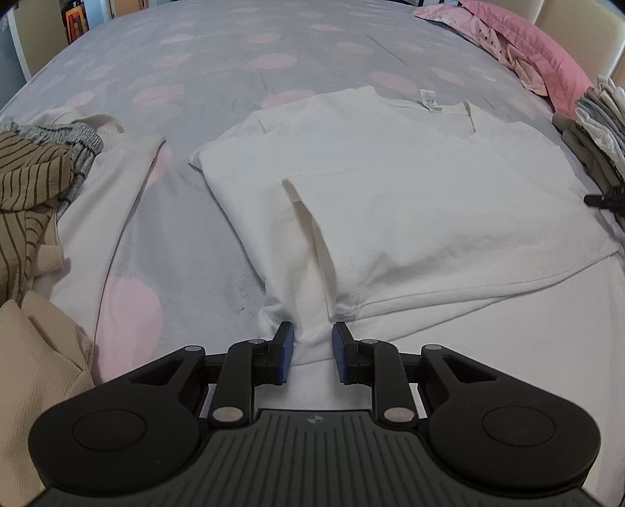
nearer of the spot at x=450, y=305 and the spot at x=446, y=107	The spot at x=450, y=305.
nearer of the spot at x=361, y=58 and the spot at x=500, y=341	The spot at x=500, y=341.
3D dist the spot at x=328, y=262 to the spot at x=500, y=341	14 cm.
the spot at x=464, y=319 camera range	18 cm.
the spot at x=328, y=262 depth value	16 cm.
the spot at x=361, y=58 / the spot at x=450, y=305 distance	43 cm.
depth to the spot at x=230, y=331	16 cm.
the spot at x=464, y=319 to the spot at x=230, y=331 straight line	16 cm.
